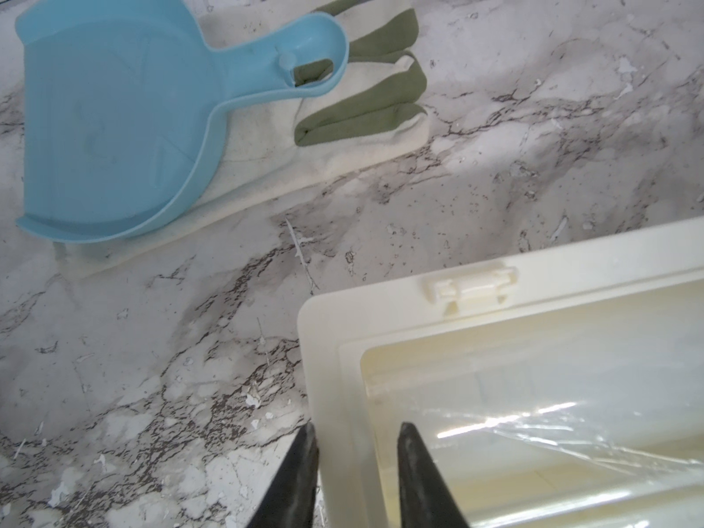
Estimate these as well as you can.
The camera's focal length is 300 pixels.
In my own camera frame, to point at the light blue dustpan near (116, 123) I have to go up.
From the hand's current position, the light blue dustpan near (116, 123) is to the left.
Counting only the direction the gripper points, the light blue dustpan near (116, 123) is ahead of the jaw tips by 0.138 m.
